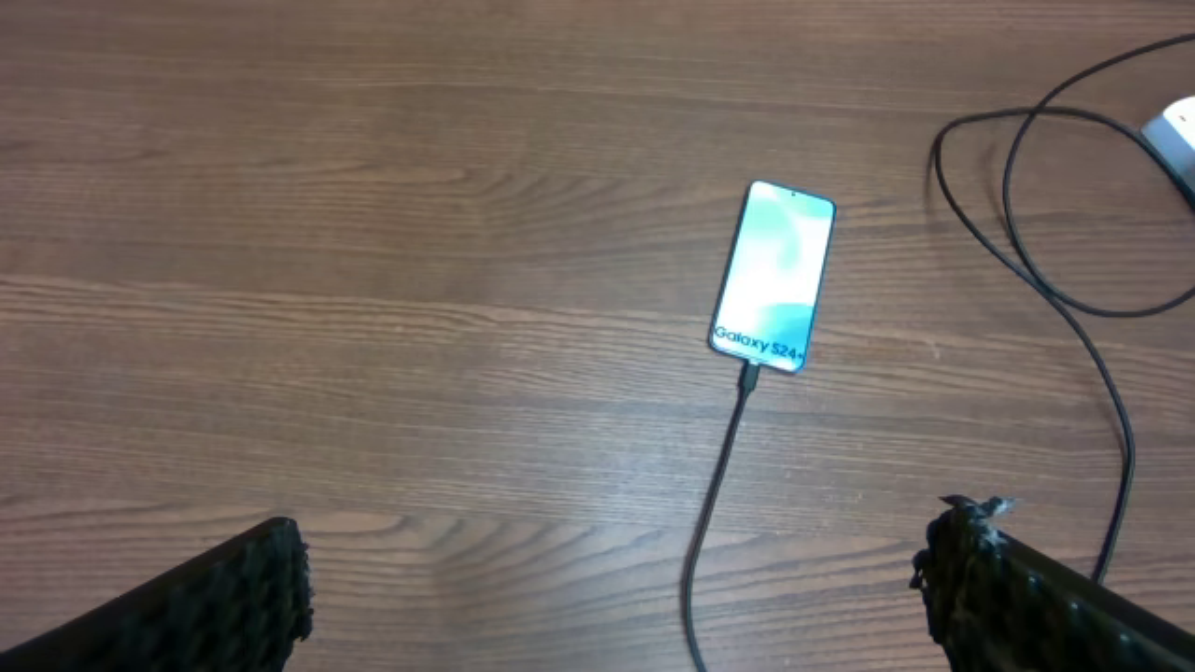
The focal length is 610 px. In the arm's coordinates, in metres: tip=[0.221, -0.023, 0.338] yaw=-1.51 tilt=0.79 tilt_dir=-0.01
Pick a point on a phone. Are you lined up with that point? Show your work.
Phone: at (760, 329)
Where the gripper would land, going straight down: (560, 547)
Error right in the picture ≈ 0.150 m
Error up in the picture ≈ 0.163 m
Picture right, in the arm's axes = (cos(yaw), sin(yaw)) = (cos(-1.51), sin(-1.51)) = (0.061, -0.998)
Picture up, in the arm's axes = (-sin(yaw), cos(yaw)) = (0.998, 0.061)
Move = error right × picture right + error up × picture up = 0.150 × (0.061, -0.998) + 0.163 × (0.998, 0.061) = (0.172, -0.140) m
Goal = tip + move = (0.221, -0.023) + (0.172, -0.140) = (0.393, -0.163) m
Distance to move = √(0.172² + (-0.140)²) = 0.222 m
Lined up (within 0.02 m)? 0.222 ≥ 0.02, so no
